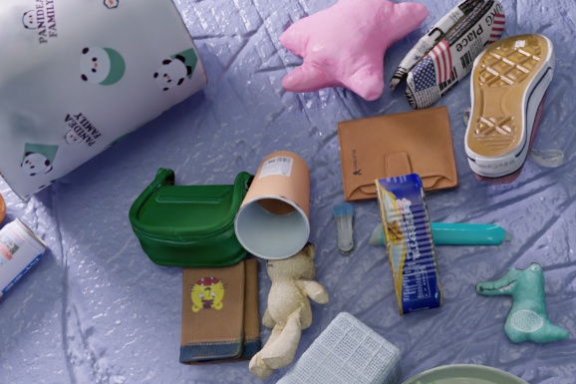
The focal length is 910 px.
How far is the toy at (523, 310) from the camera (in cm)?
97.2
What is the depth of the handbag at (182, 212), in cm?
102.4
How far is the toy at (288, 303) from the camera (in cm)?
96.2
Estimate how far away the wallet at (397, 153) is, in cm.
104.9
